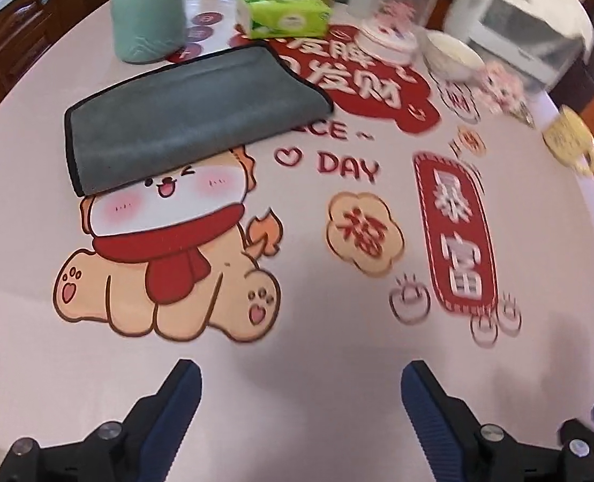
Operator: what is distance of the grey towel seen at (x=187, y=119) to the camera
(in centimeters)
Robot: 33.6
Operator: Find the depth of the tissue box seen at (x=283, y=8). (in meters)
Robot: 0.420
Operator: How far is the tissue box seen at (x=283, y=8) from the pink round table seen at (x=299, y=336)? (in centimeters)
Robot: 47.0
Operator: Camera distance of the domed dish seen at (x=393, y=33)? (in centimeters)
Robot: 46.2
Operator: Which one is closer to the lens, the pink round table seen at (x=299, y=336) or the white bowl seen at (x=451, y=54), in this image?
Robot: pink round table
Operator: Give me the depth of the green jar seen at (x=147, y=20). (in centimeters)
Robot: 33.6
